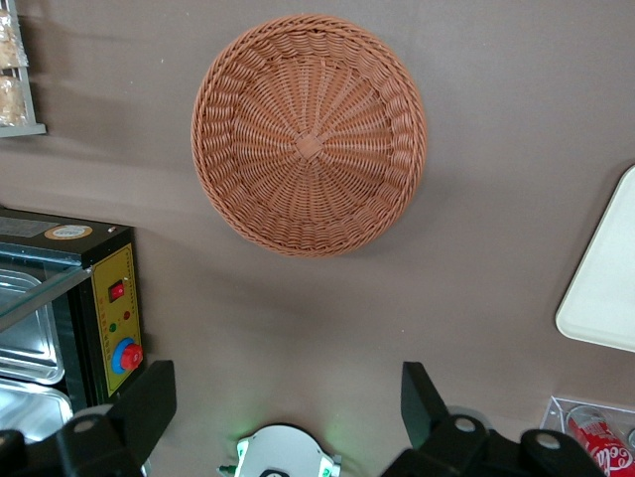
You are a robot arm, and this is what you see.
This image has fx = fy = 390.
### The spot at pixel 247,312 — depth? Reply in plain English.
Looks like 64.0 cm.

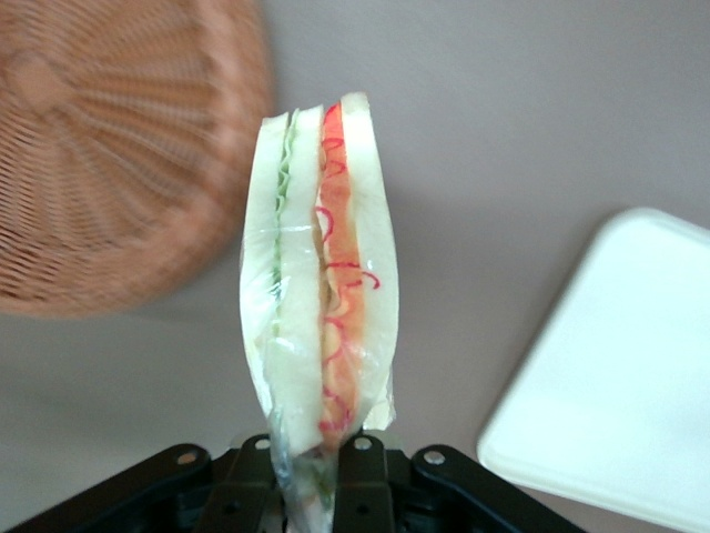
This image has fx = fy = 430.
### The spot at pixel 105,49 — depth? Reply in plain English.
Looks like 26.9 cm.

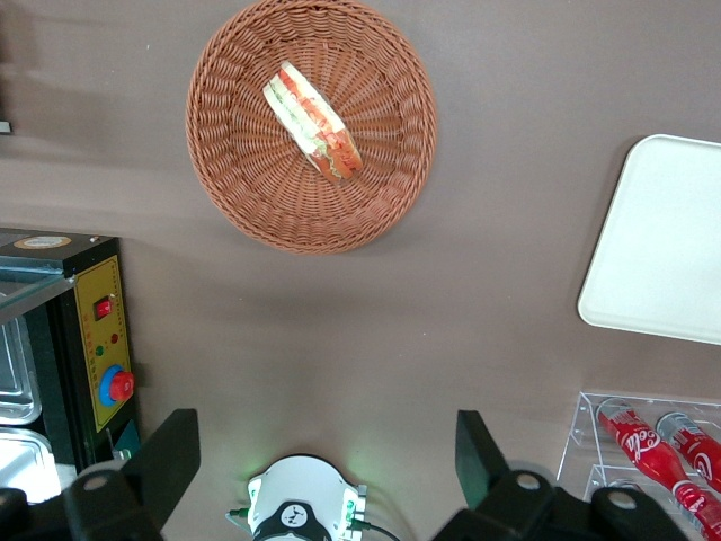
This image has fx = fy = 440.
### The spot at pixel 35,375 — depth? Reply in plain English.
Looks like 55.6 cm.

